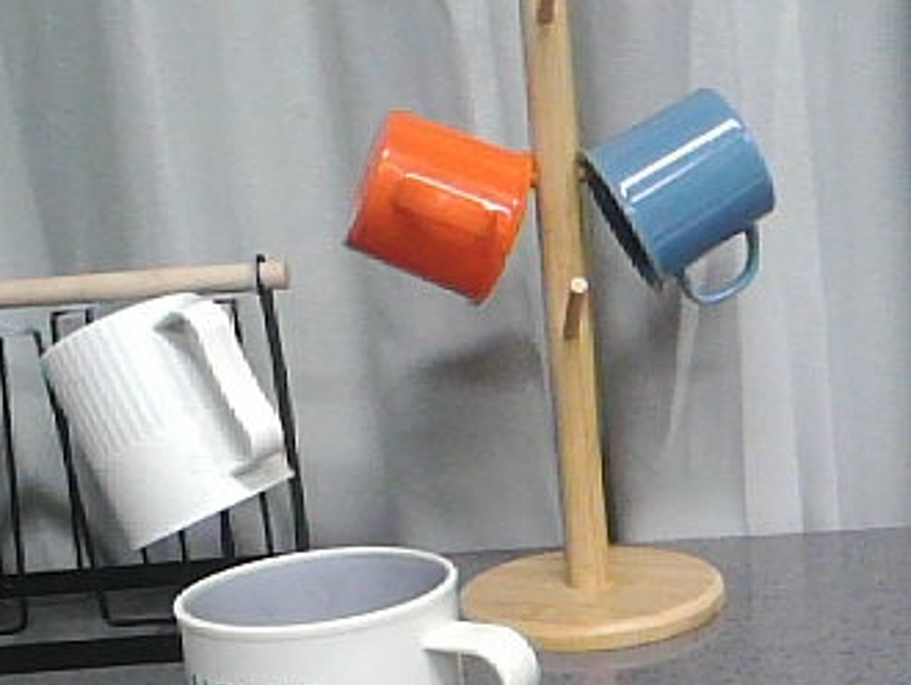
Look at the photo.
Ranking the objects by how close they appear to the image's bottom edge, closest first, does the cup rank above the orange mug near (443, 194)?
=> yes
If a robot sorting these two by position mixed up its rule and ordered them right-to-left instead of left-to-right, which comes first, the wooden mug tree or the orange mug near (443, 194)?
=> the wooden mug tree
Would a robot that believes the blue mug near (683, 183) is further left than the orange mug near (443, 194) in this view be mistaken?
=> yes
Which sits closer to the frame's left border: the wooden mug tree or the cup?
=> the cup
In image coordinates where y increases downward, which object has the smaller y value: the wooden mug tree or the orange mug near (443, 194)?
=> the orange mug
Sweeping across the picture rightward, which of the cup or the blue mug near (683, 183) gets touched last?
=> the blue mug
